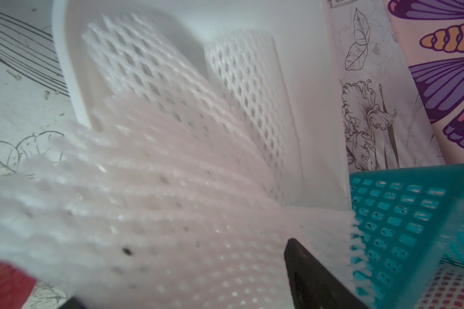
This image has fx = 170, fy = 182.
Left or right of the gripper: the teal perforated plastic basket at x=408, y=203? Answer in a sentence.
To bring the tool in line with the teal perforated plastic basket at x=408, y=203, nudge it right.
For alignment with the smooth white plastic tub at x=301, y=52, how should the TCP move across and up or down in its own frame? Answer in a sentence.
To center the smooth white plastic tub at x=301, y=52 on the tool axis, the gripper moves 6.8 cm right and 9.2 cm up.
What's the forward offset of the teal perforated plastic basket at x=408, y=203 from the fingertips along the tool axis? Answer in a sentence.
Along the tool axis, the teal perforated plastic basket at x=408, y=203 sits beyond the tool tip by 4.7 cm.
